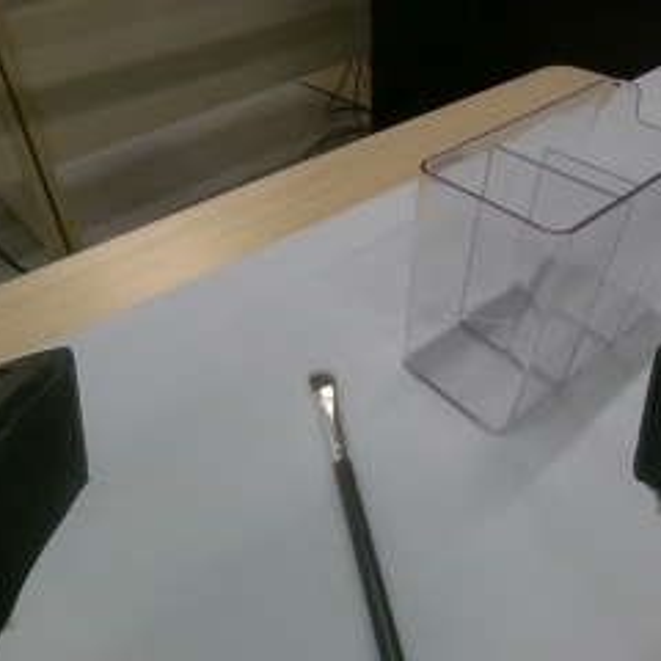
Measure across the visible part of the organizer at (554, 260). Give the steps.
Actual span ≈ 15.5 cm
Edge pixels: (435, 389), (628, 100)
Span in the image = sqrt((628 - 435)^2 + (389 - 100)^2) = 348 px
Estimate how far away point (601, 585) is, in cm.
20.1
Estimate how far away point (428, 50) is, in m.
1.37
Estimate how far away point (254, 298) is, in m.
0.32
